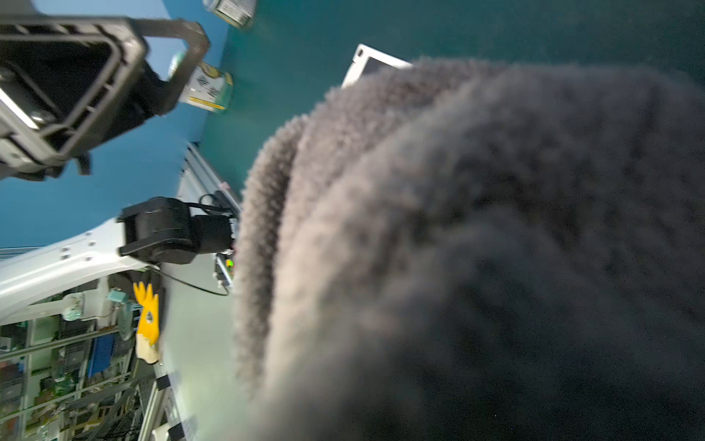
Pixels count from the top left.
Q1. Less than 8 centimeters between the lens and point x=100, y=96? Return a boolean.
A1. False

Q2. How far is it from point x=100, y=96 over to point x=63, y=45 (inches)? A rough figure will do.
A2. 1

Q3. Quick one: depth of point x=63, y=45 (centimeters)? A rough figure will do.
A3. 12

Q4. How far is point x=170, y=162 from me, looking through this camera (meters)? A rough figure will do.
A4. 0.61

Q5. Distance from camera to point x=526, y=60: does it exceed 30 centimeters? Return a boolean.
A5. False

